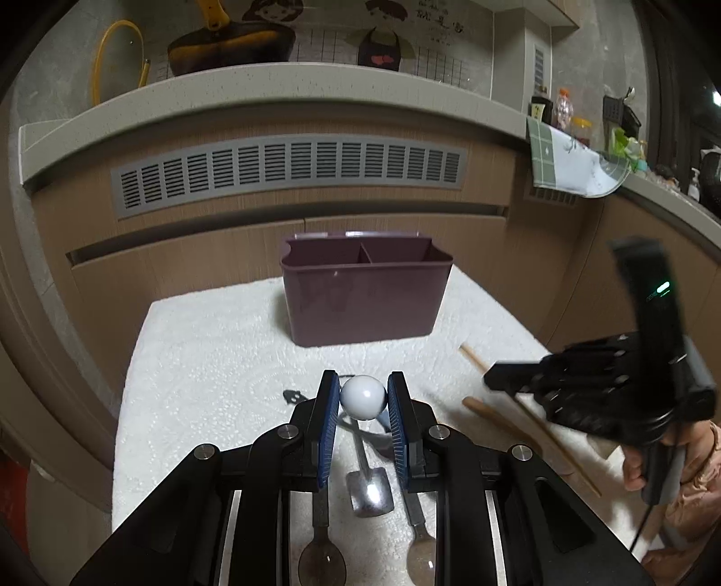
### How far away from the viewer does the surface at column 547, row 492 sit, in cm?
Close to 4.6cm.

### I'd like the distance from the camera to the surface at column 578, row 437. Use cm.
20.9cm.

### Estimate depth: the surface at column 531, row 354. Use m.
Approximately 0.325m.

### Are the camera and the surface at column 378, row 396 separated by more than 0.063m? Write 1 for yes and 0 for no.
1

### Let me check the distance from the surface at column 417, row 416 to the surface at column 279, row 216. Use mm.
Best guess: 386mm.

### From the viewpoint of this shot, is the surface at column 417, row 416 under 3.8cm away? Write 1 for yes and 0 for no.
0

